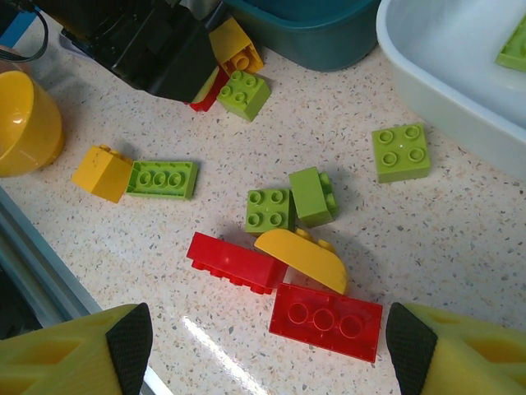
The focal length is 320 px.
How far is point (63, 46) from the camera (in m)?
0.386
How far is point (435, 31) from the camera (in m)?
0.233
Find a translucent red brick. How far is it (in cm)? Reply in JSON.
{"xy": [328, 322], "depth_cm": 19.1}
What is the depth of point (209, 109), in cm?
29.6
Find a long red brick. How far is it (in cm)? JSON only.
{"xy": [234, 262], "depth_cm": 21.1}
